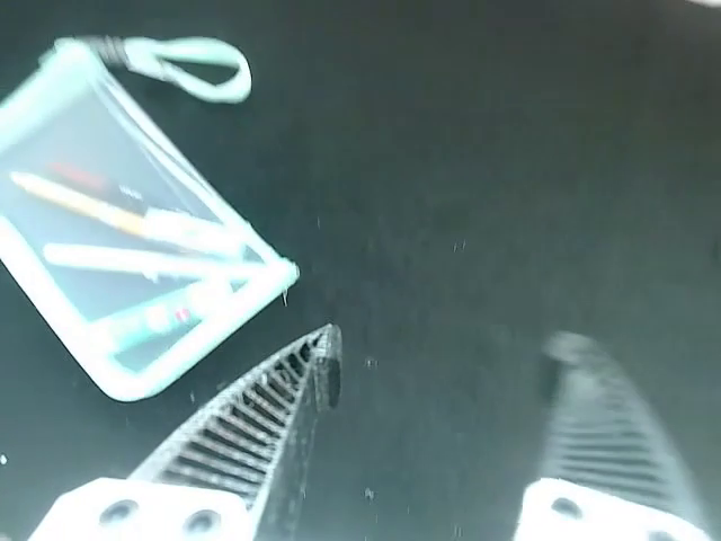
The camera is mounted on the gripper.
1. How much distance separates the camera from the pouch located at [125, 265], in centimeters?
About 33.6 centimeters.
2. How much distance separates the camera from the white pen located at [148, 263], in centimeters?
About 33.7 centimeters.
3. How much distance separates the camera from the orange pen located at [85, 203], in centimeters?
About 34.6 centimeters.
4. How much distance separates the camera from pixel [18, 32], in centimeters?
About 38.4 centimeters.
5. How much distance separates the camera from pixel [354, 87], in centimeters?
About 37.7 centimeters.
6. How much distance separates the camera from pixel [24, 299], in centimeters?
About 32.7 centimeters.
